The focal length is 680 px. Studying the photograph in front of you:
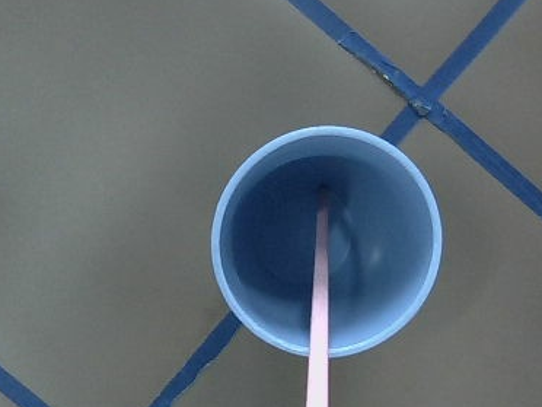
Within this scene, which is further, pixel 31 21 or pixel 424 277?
pixel 31 21

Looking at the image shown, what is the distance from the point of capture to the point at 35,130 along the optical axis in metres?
0.335

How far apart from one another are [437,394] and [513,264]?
0.075 metres

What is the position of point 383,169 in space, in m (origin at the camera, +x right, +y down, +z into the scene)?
(0.042, -0.012, 0.254)

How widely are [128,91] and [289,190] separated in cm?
9.2

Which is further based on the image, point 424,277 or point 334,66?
point 334,66

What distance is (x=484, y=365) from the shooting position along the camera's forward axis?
1.101 feet

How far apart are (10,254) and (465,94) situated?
23.8 cm

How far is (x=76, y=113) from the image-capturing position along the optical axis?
0.335m

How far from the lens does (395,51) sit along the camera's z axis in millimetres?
337

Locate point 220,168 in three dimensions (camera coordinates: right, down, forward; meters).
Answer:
(-0.025, -0.017, 0.336)

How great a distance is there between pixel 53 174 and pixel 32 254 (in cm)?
4.1

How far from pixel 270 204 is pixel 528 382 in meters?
0.158

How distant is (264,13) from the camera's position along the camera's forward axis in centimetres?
33.7

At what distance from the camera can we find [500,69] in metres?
0.338

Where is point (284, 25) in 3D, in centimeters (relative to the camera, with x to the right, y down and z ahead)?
(0.7, -8.6, 33.7)

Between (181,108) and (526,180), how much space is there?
0.570 ft

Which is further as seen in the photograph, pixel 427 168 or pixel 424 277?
pixel 427 168

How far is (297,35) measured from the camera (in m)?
0.337

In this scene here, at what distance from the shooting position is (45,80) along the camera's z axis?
33.5cm

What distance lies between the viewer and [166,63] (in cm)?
33.6
